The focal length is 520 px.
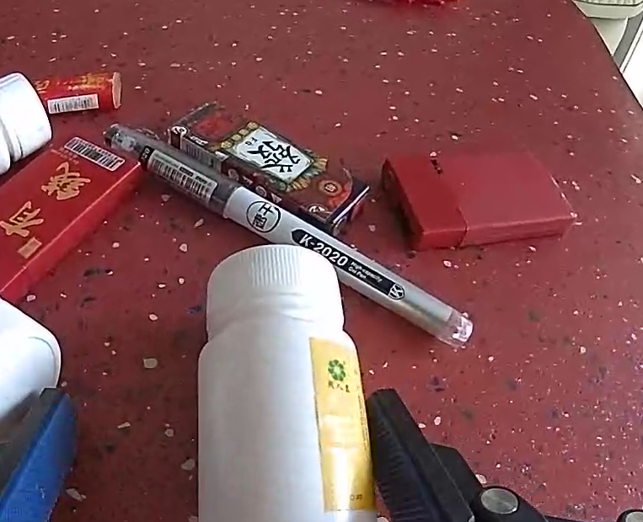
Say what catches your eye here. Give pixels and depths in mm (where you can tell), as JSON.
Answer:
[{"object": "yellow label", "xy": [342, 427], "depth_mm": 94}, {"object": "flat red box", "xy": [45, 211], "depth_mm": 138}, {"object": "red case", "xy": [476, 199], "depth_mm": 169}, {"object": "marker", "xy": [298, 234]}]

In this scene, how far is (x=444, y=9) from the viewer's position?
0.928ft

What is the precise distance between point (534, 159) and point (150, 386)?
160 millimetres

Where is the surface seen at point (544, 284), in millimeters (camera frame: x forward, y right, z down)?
(165, 76, 8)

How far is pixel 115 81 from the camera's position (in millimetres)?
185

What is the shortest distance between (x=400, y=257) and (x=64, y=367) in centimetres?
10.4

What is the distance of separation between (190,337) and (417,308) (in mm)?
62

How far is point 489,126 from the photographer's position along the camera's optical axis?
8.41 inches

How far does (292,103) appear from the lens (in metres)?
0.200

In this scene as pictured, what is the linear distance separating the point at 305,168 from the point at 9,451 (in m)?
0.119

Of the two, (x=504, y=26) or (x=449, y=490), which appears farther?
(x=504, y=26)

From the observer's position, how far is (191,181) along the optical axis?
0.506ft

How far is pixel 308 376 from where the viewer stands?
0.097 m

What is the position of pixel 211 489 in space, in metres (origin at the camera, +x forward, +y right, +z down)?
(0.089, -0.019, 0.043)

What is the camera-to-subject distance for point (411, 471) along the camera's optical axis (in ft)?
0.280

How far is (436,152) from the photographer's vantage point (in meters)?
0.196

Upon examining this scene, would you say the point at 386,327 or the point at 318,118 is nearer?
the point at 386,327

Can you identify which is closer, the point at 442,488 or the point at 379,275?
the point at 442,488
